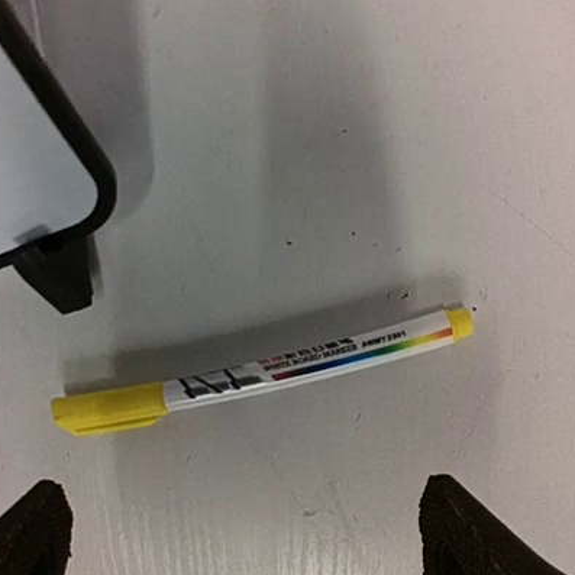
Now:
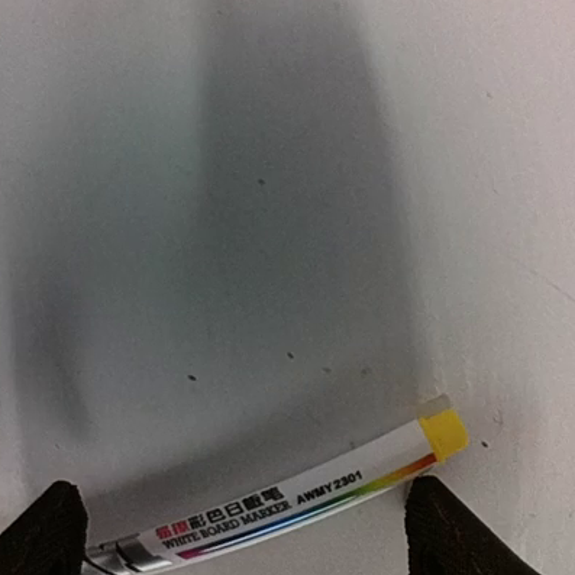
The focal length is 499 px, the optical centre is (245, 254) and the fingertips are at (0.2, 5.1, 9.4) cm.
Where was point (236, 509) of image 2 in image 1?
[319, 348]
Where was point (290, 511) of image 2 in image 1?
[357, 351]
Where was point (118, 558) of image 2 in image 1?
[225, 379]
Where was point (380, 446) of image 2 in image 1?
[418, 319]
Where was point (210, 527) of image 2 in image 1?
[300, 358]
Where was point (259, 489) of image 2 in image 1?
[337, 338]
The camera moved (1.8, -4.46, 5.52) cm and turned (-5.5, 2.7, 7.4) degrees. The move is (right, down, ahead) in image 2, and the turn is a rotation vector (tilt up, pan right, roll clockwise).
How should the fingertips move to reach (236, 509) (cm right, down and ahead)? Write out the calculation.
Same point in image 1: (319, 348)
Lens distortion: too large to triangulate
Depth ~ 10.0 cm
Right of the camera ~ -0.2 cm
Down from the camera ~ 5.6 cm
From the fingertips = (right, down, depth) - fingertips = (-0.2, 5.6, 10.0) - (0.2, 5.1, 9.4) = (-0.4, 0.5, 0.6) cm
Between the fingers? yes
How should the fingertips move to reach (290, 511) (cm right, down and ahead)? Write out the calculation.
Same point in image 1: (357, 351)
Lens distortion: too large to triangulate
Depth ~ 9.8 cm
Right of the camera ~ 1.0 cm
Down from the camera ~ 5.6 cm
From the fingertips = (right, down, depth) - fingertips = (1.0, 5.6, 9.8) - (0.2, 5.1, 9.4) = (0.8, 0.5, 0.4) cm
Between the fingers? yes
